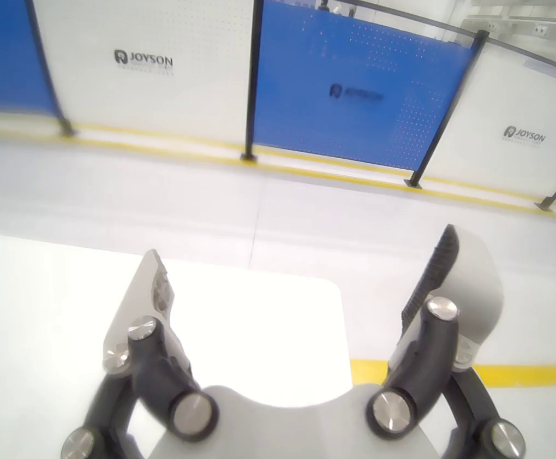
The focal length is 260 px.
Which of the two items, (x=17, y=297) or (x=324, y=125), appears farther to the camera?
(x=324, y=125)

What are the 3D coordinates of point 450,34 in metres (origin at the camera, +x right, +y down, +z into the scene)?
(1.180, -1.353, 1.653)

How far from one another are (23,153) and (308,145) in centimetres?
203.7

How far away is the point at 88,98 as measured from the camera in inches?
79.57

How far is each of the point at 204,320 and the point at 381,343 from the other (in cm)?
94.7

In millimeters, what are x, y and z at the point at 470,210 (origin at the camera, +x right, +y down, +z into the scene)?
(1546, -153, 1950)

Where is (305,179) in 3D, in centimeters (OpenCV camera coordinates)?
(21.3, -37.7, 199.4)

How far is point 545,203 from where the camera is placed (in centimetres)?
225.6

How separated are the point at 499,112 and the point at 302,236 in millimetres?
1870

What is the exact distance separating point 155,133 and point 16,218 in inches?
43.15

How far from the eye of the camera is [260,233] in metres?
1.52

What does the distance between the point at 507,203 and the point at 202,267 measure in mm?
2742

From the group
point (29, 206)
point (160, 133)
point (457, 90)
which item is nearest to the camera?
point (29, 206)

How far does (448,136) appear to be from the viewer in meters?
2.00

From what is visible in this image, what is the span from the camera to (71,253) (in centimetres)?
48.1

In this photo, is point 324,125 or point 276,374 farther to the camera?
point 324,125

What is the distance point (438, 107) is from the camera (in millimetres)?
1865

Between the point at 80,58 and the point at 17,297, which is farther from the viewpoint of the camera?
the point at 80,58

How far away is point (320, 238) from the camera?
1538 mm

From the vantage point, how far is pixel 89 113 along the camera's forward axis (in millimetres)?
2099

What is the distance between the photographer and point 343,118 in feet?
6.47

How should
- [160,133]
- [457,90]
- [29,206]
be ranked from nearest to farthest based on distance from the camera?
[29,206], [457,90], [160,133]

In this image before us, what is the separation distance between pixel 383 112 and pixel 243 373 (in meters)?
2.08
